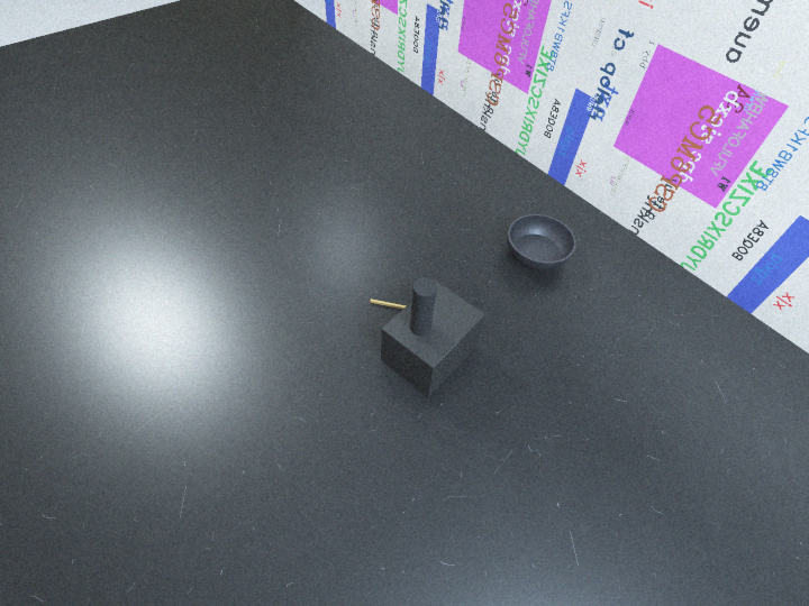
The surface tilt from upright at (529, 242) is 90 deg.
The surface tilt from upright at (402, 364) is 0 deg.
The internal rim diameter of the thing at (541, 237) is 8.4 cm.
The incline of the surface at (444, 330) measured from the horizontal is 0 deg.
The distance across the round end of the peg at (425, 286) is 2.3 cm.
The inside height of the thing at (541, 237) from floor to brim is 2.6 cm.
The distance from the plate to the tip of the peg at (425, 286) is 6.8 cm.
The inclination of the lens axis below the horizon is 53 deg.
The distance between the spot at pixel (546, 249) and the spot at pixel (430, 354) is 27.3 cm.
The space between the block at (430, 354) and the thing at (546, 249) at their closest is 13.2 cm.
